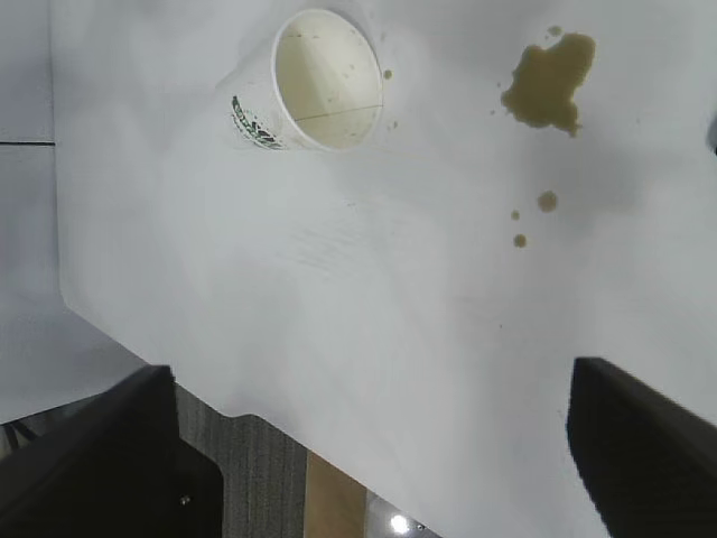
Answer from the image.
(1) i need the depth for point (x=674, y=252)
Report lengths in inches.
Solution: Estimated at 11 in.
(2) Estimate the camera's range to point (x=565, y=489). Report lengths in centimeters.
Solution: Estimated at 33 cm.
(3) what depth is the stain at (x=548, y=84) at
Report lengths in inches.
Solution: It's about 12 in away.
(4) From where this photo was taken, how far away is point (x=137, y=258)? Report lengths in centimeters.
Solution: That's 60 cm.
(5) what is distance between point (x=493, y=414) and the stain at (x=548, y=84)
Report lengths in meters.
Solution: The distance is about 0.19 m.
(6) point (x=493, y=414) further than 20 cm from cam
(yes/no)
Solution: yes
